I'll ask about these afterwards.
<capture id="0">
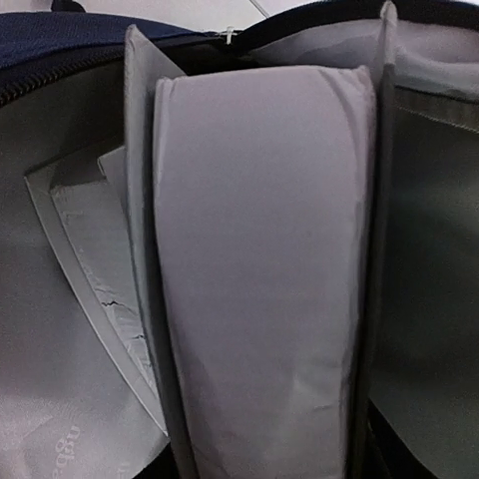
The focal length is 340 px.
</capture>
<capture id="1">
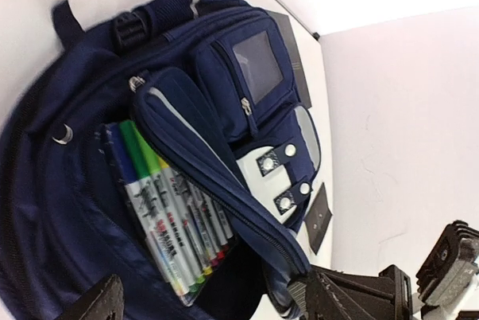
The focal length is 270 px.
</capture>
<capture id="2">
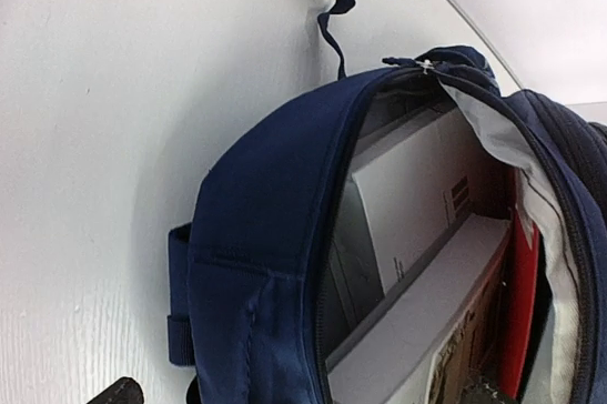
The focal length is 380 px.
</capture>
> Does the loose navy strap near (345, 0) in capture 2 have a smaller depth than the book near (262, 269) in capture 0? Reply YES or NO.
NO
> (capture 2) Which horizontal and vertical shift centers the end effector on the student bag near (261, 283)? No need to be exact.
left by 18 mm, then up by 1 mm
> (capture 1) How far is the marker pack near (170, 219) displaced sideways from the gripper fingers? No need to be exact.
left by 36 mm
